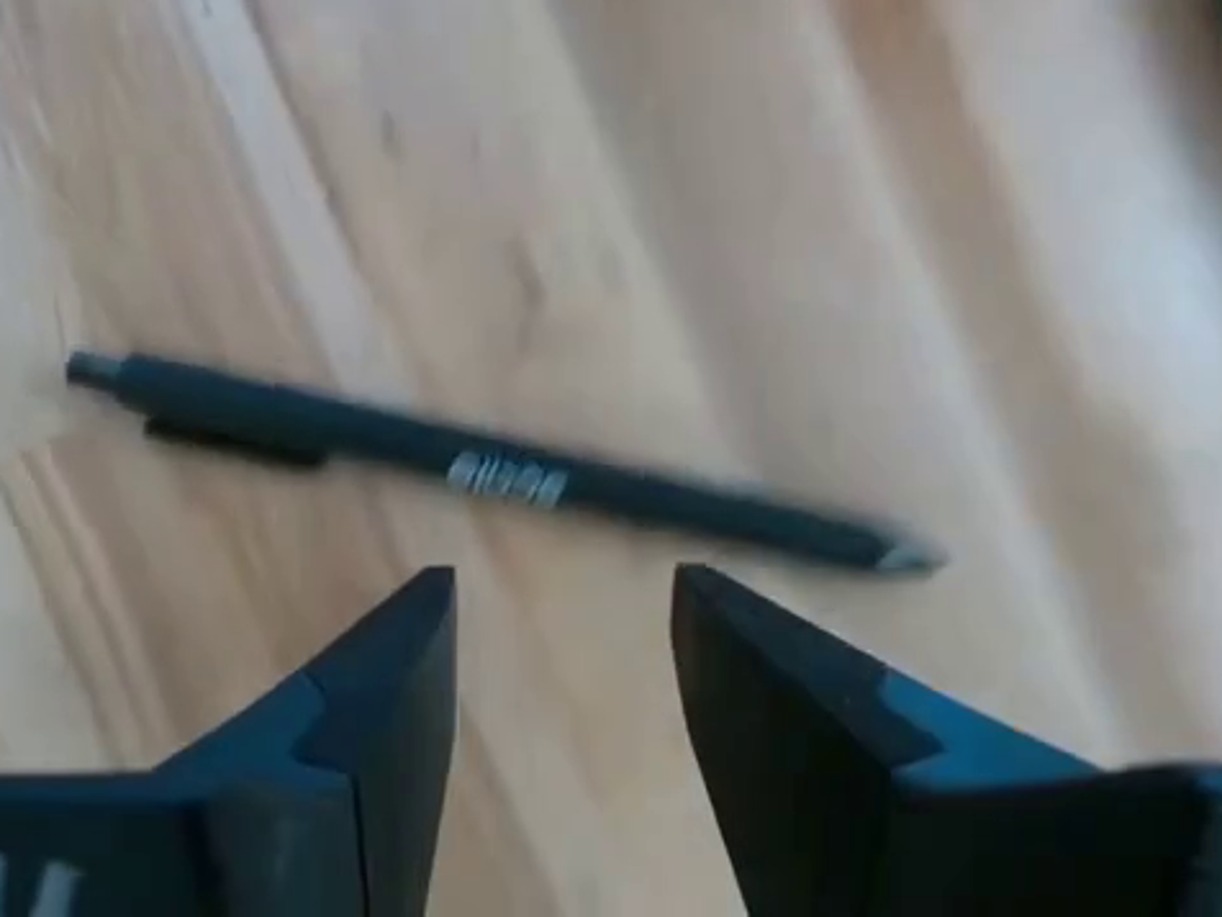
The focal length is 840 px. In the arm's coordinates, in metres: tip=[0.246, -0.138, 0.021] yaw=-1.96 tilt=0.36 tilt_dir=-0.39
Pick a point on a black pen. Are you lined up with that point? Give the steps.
Black pen: pixel (494, 473)
Spot straight below the gripper: (557, 561)
Error right in the picture ≈ -0.011 m
Error up in the picture ≈ 0.015 m
Picture right, in the arm's axes = (cos(yaw), sin(yaw)) = (cos(-1.96), sin(-1.96)) = (-0.379, -0.925)
Picture up, in the arm's axes = (-sin(yaw), cos(yaw)) = (0.925, -0.379)
Move = error right × picture right + error up × picture up = -0.011 × (-0.379, -0.925) + 0.015 × (0.925, -0.379) = (0.018, 0.004) m
New position = tip + move = (0.246, -0.138) + (0.018, 0.004) = (0.264, -0.134) m
Distance to move = √(0.018² + 0.004²) = 0.018 m
Lined up (within 0.02 m)? 0.018 < 0.02, so yes
